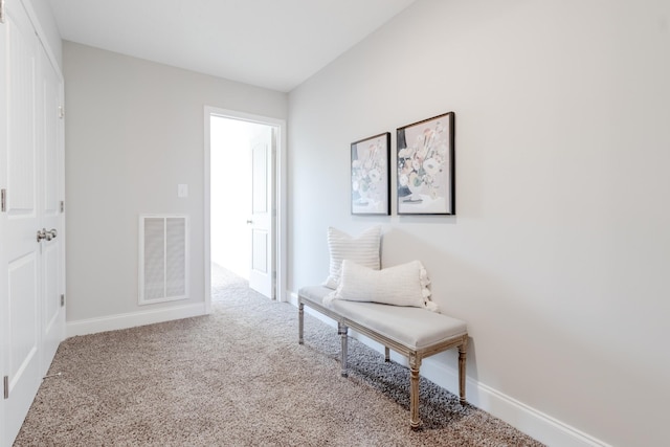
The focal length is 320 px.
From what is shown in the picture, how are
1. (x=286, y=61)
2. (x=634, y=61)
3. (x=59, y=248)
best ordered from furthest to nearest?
(x=286, y=61)
(x=59, y=248)
(x=634, y=61)

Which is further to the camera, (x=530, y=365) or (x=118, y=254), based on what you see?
(x=118, y=254)

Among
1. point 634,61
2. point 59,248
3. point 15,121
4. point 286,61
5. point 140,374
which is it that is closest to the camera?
point 634,61

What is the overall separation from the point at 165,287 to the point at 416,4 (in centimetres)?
301

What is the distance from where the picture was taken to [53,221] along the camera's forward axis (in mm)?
2205

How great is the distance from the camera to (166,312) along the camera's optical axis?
2982 millimetres

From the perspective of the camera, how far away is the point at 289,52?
2.69 metres

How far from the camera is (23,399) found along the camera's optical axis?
1.54 m

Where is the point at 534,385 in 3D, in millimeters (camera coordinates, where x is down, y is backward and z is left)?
(745, -1487, -916)

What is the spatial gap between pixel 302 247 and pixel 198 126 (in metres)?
1.54

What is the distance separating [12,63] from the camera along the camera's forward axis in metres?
1.41

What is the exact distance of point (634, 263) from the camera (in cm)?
119

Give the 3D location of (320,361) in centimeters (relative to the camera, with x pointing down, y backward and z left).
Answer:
(93, -219, 10)

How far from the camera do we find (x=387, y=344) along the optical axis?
1.66 m

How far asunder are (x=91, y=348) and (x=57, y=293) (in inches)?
18.3

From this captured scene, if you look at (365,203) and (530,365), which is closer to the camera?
(530,365)

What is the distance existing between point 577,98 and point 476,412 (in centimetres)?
154

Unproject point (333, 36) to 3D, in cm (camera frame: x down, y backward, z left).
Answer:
(-141, -244, 1)

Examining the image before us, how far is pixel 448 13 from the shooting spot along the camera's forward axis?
72.2 inches

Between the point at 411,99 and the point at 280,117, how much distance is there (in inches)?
72.8

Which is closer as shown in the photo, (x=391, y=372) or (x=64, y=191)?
(x=391, y=372)

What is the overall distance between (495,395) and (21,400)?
2.27 meters

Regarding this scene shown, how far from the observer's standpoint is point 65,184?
2537 mm
